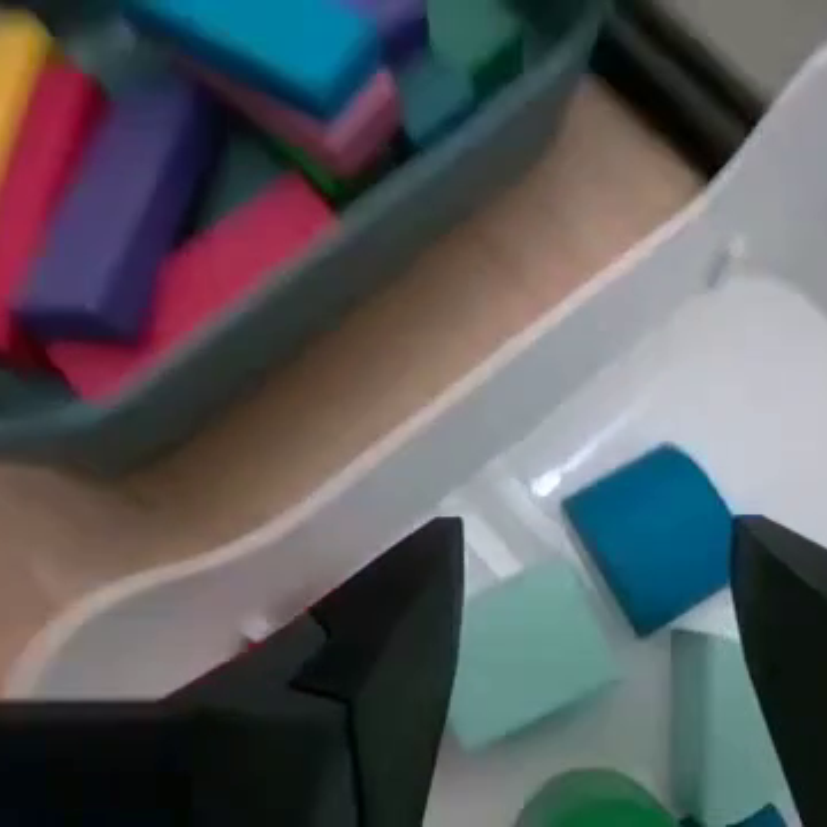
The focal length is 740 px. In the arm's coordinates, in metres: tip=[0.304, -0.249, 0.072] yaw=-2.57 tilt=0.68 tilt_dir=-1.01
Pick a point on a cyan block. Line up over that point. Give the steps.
Cyan block: at (536, 662)
Where the gripper would land: (573, 581)
Offset right in the picture ≈ -0.008 m
Offset up in the picture ≈ -0.016 m
Picture right, in the arm's axes = (cos(yaw), sin(yaw)) = (cos(-2.57), sin(-2.57)) = (-0.841, -0.541)
Picture up, in the arm's axes = (-sin(yaw), cos(yaw)) = (0.541, -0.841)
Move = offset right * picture right + offset up * picture up = -0.008 * (-0.841, -0.541) + (-0.016) * (0.541, -0.841) = (-0.002, 0.018) m
Target = tip + move = (0.304, -0.249) + (-0.002, 0.018) = (0.302, -0.231) m
Length of the move = sqrt((-0.002)^2 + 0.018^2) = 0.018 m
Lined up before the move (within 0.02 m)? 0.018 < 0.02, so yes
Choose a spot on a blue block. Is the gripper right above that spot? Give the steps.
Blue block: at (648, 518)
Where the gripper would land: (573, 581)
Offset right in the picture ≈ 0.018 m
Offset up in the picture ≈ 0.015 m
Picture right, in the arm's axes = (cos(yaw), sin(yaw)) = (cos(-2.57), sin(-2.57)) = (-0.841, -0.541)
Picture up, in the arm's axes = (-sin(yaw), cos(yaw)) = (0.541, -0.841)
Move = offset right * picture right + offset up * picture up = 0.018 * (-0.841, -0.541) + 0.015 * (0.541, -0.841) = (-0.007, -0.022) m
Target = tip + move = (0.304, -0.249) + (-0.007, -0.022) = (0.297, -0.271) m
Length of the move = sqrt((-0.007)^2 + (-0.022)^2) = 0.023 m
Lined up (within 0.02 m)? 0.023 >= 0.02, so no
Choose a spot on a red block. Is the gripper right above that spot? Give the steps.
Red block: at (226, 263)
Where the gripper would land: (573, 581)
Offset right in the picture ≈ -0.084 m
Offset up in the picture ≈ 0.077 m
Picture right, in the arm's axes = (cos(yaw), sin(yaw)) = (cos(-2.57), sin(-2.57)) = (-0.841, -0.541)
Picture up, in the arm's axes = (-sin(yaw), cos(yaw)) = (0.541, -0.841)
Move = offset right * picture right + offset up * picture up = -0.084 * (-0.841, -0.541) + 0.077 * (0.541, -0.841) = (0.112, -0.019) m
Target = tip + move = (0.304, -0.249) + (0.112, -0.019) = (0.416, -0.268) m
Length of the move = sqrt(0.112^2 + (-0.019)^2) = 0.114 m
Lined up (within 0.02 m)? 0.114 >= 0.02, so no
